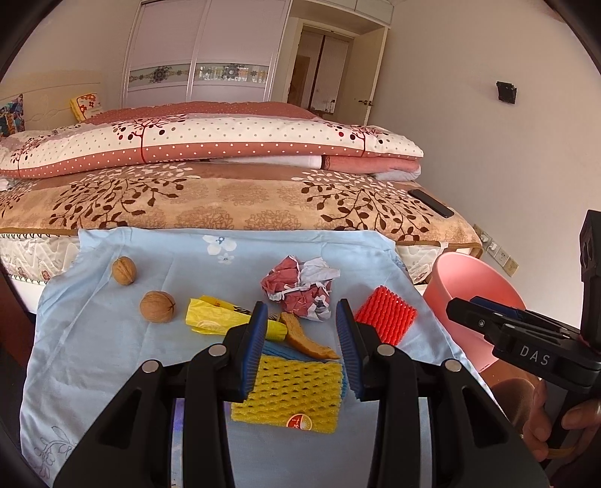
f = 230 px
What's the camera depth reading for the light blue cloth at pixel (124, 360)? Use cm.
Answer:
15.0 cm.
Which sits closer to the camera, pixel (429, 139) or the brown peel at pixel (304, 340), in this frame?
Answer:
The brown peel at pixel (304, 340).
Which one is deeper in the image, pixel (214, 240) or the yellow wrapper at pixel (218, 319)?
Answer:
Pixel (214, 240).
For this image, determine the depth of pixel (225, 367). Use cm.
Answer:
7.1 cm.
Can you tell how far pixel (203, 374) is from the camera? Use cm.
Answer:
6.3 cm.
